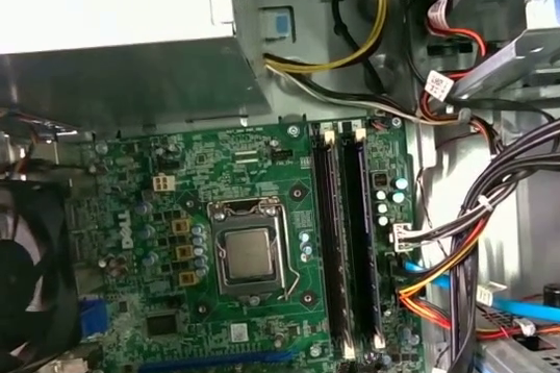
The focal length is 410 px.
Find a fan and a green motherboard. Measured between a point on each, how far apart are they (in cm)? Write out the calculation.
Fan: at (40, 326), depth: about 20.6 cm
Green motherboard: at (230, 283), depth: about 28.6 cm
Difference across the image: about 7.7 cm
Depth difference = 28.6 - 20.6 = 8.0 cm
Total distance = sqrt(difference across the image^2 + depth difference^2) = sqrt(7.7^2 + 8.0^2) = 11.1 cm
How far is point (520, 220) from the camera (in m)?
0.32
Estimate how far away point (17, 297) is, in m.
0.19
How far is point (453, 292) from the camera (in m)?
0.25
